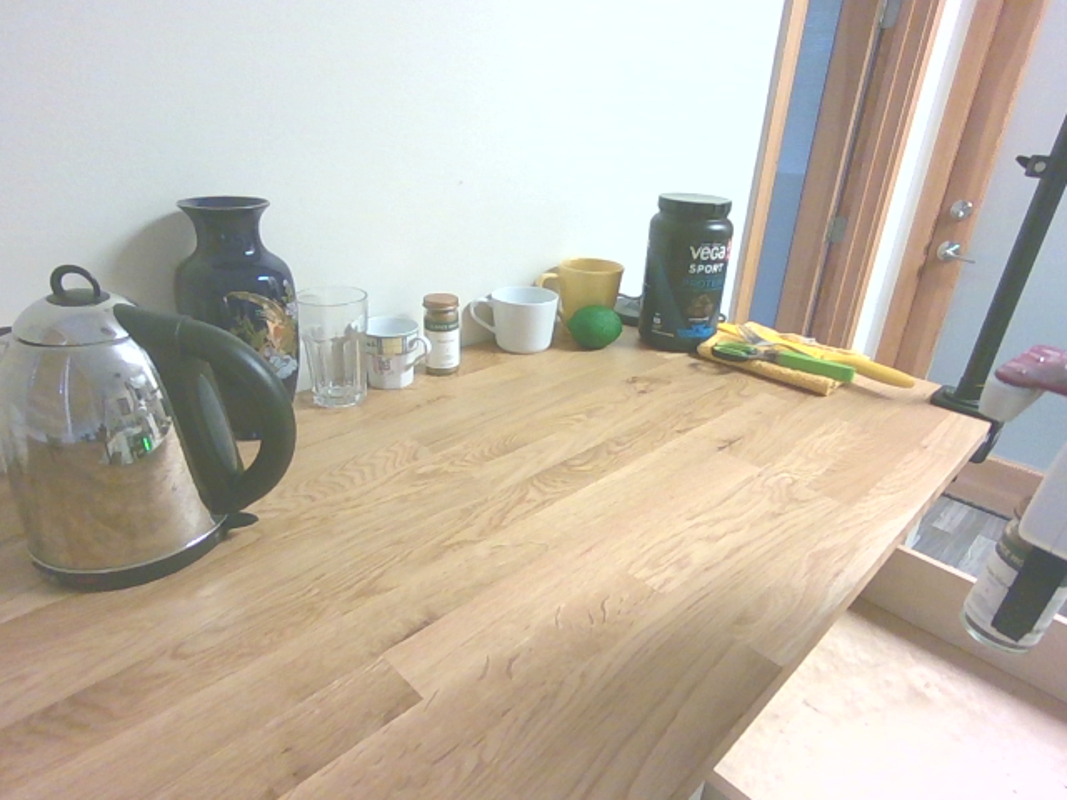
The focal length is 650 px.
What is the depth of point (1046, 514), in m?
0.349
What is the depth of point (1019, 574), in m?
0.423
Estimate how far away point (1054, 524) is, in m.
0.347
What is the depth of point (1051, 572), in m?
0.408
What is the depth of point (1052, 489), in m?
0.346
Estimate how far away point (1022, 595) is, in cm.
42.7
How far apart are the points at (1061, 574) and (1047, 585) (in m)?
0.013
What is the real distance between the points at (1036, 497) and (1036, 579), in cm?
10.2
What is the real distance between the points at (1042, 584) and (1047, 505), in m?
0.103
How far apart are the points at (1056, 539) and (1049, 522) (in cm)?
1.0
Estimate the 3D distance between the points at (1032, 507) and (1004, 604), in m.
0.125
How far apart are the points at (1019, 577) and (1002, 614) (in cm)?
3.4
